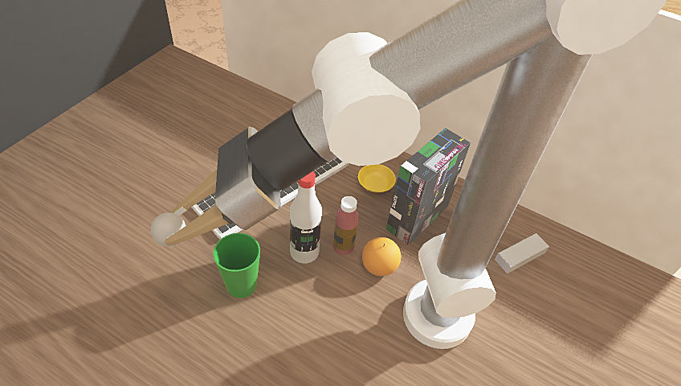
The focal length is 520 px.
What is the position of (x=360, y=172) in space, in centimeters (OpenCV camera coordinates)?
(4.7, -4.7, 120.3)

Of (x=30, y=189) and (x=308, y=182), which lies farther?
(x=30, y=189)

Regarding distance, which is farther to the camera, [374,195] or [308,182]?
[374,195]

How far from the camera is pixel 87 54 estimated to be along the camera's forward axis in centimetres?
128.1

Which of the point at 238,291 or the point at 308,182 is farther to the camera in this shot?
the point at 238,291

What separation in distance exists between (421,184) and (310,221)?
0.216 metres

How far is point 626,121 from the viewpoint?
1.204m

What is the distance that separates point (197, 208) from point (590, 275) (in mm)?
840

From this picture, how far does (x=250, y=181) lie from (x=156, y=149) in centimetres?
76.5

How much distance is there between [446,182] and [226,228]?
464 mm

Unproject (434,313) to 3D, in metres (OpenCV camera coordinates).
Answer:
(0.167, 0.214, 0.924)

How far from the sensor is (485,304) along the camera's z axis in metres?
0.865

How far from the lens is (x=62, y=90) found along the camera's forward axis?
4.141 ft

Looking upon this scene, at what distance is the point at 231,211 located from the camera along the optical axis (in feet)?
1.874

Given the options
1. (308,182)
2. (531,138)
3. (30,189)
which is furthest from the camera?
(30,189)

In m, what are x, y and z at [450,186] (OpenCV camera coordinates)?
(0.234, -0.014, 1.101)

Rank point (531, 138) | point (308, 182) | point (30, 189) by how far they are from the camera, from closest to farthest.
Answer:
point (531, 138)
point (308, 182)
point (30, 189)

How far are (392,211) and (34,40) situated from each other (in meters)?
0.869

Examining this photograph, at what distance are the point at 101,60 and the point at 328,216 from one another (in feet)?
2.380

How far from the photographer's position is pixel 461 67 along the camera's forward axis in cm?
50.8

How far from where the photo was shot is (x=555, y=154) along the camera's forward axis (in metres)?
1.362

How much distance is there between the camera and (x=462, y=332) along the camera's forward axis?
0.942m

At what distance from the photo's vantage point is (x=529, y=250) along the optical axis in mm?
1083
